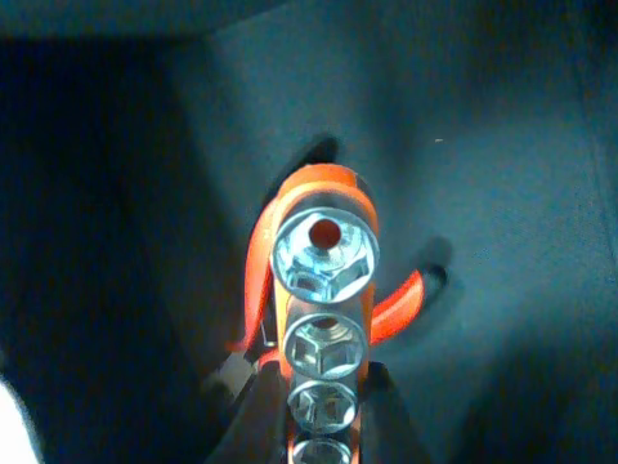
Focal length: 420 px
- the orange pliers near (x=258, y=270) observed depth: 16.2 cm
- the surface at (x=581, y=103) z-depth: 14.3 cm
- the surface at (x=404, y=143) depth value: 15.4 cm
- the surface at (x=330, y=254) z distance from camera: 6.7 cm
